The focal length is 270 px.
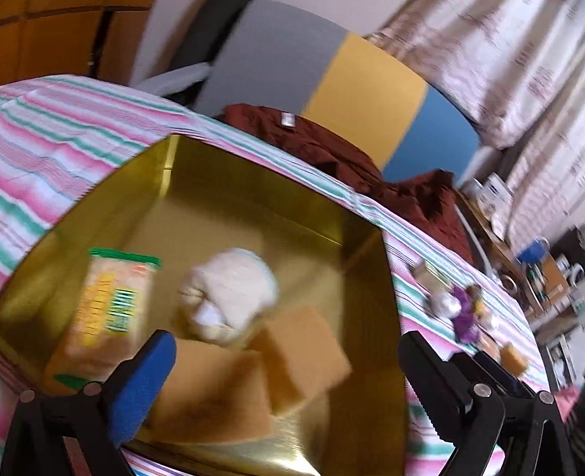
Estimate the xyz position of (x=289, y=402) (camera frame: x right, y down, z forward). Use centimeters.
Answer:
(-0.1, 10.2, 14.3)

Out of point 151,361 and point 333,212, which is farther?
point 333,212

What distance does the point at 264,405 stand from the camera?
5.23 inches

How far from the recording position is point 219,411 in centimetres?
11.7

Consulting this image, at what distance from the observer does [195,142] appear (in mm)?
271

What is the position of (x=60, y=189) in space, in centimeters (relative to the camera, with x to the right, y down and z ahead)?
(-24.0, -5.6, 19.6)

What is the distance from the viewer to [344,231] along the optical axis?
32.2 centimetres

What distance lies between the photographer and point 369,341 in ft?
0.77

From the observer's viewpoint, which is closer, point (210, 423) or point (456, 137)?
point (210, 423)

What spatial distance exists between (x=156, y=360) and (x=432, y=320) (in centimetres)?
36.8

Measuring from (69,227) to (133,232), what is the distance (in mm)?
71

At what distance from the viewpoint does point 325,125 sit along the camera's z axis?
0.91 meters

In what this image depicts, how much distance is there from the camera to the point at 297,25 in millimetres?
728

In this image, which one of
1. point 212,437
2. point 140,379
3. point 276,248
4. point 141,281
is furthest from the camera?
point 276,248

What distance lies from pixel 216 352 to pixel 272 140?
2.484 feet

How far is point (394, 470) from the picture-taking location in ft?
0.39

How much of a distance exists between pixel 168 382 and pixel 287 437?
0.329 ft

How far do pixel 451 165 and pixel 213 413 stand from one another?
1212 millimetres

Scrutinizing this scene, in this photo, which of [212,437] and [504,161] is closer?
[212,437]

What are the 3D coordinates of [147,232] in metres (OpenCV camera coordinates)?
(-0.132, -0.006, 0.218)

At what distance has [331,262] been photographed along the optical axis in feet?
1.02

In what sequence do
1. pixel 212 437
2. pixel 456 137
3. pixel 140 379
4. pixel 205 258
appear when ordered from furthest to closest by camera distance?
pixel 456 137, pixel 205 258, pixel 212 437, pixel 140 379

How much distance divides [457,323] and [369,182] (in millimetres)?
677
